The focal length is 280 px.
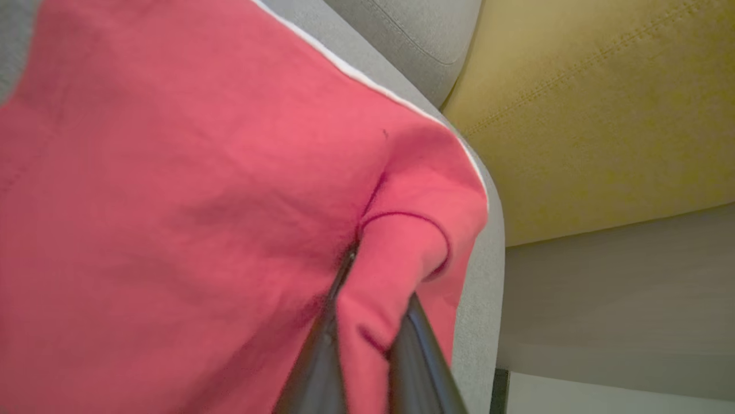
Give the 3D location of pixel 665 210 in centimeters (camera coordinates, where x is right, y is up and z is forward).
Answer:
(40.9, 2.6, 37.1)

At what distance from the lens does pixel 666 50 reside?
0.239 m

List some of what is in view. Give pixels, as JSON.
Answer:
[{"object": "garment", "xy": [189, 201]}]

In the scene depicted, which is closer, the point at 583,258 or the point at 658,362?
the point at 658,362

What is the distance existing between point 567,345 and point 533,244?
18.7cm

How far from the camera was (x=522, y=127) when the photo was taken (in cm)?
35.0

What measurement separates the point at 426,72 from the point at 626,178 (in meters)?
0.293

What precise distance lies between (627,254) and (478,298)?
34.7 cm

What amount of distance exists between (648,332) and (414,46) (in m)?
0.498

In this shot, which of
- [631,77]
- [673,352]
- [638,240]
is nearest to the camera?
[631,77]

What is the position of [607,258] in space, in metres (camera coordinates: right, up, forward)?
(0.386, -0.046, 0.444)

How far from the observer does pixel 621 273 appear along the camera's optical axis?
421 millimetres

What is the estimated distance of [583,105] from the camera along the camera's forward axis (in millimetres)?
301

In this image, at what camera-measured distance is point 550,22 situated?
1.097 feet

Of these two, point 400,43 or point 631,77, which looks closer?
point 631,77

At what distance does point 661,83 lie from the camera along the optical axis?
25.5 cm

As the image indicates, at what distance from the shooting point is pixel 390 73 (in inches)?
10.88

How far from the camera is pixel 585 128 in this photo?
31.7 cm
